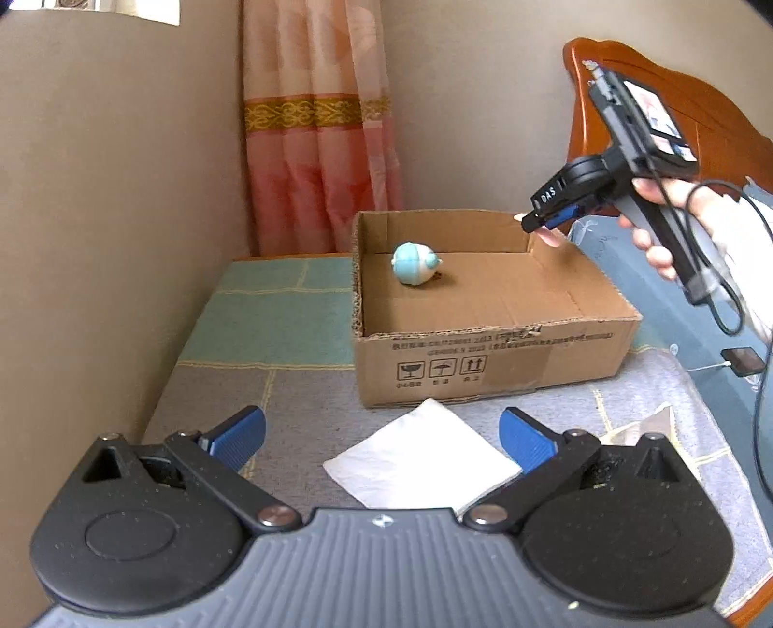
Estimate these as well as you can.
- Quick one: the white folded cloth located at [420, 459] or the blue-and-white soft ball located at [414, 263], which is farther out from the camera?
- the blue-and-white soft ball
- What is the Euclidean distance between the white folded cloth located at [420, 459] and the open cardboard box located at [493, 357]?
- around 93 mm
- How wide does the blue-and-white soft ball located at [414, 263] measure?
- around 51 mm
